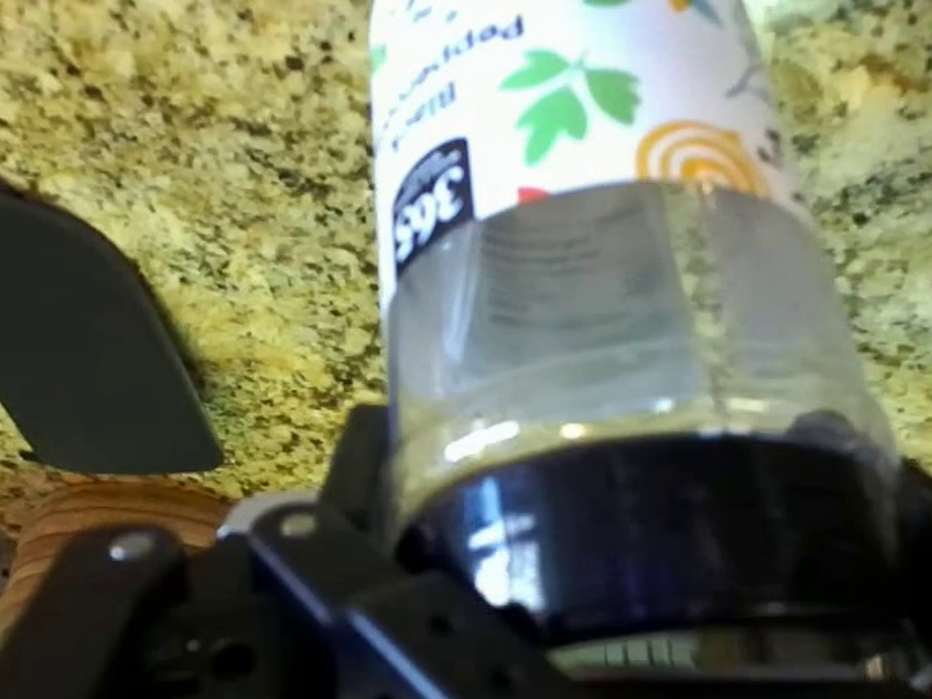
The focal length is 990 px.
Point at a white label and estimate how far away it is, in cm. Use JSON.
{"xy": [563, 52], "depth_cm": 14.5}
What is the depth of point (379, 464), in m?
0.140
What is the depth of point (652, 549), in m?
0.108
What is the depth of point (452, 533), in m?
0.120
